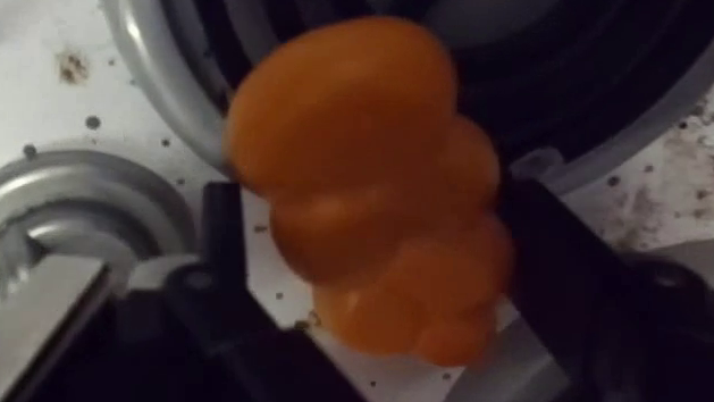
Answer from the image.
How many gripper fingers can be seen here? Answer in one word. Two
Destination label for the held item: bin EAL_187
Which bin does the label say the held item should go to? Bin EAL_187
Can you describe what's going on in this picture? A gripper with black fingers is holding a lumpy, rounded orange object that looks like a toy. Behind it is a white, speckled and stained stovetop with a dark coil burner and shiny metal rings.
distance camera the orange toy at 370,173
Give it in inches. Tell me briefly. From where the picture was taken, the orange toy at 370,173 is about 5.6 in away.
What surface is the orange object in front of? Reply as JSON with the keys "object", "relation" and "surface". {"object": "orange object", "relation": "in front of", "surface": "stovetop"}
